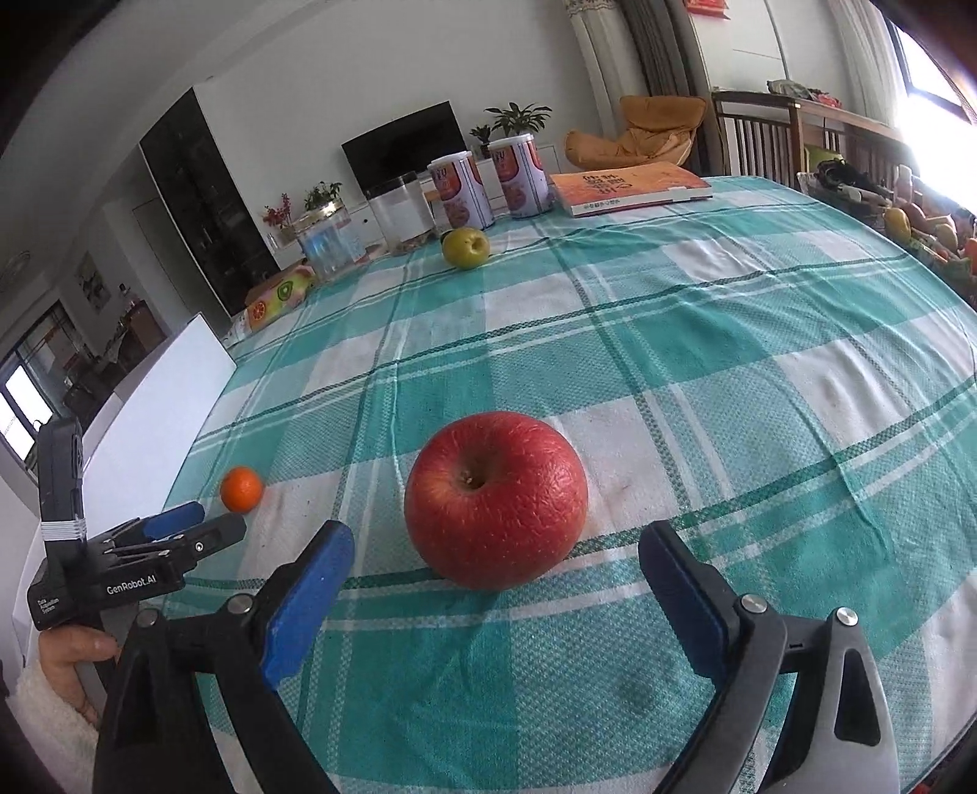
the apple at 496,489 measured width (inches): 2.4
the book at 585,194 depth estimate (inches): 16.3
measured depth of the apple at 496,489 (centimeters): 11.3
